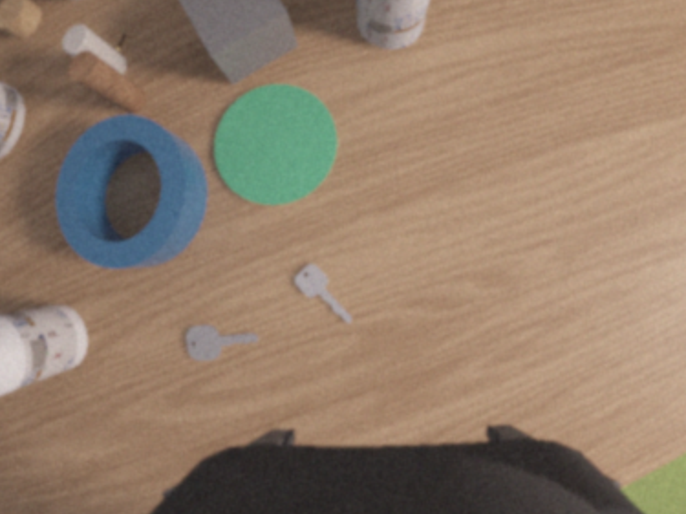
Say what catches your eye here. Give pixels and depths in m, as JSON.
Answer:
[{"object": "coaster", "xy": [275, 145], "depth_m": 0.368}, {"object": "key", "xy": [319, 288], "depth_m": 0.367}, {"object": "cylinder", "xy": [107, 81], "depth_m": 0.313}, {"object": "bottle", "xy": [10, 350], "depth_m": 0.278}, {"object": "cube", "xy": [240, 21], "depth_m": 0.312}]

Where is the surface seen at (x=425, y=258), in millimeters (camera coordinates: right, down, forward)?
(62, 1, 366)

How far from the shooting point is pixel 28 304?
385 mm

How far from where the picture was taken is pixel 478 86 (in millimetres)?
364

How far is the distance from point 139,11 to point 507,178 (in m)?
0.35

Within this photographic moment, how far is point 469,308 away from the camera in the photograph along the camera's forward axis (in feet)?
1.20

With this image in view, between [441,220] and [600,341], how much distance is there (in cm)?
16.8

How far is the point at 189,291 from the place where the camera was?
1.233ft

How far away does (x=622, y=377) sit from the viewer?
357 millimetres

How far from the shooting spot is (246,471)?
0.231 feet

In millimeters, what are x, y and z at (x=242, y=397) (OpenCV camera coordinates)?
(-82, 112, 374)

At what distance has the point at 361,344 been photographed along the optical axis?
14.52 inches

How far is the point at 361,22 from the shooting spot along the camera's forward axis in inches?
13.53
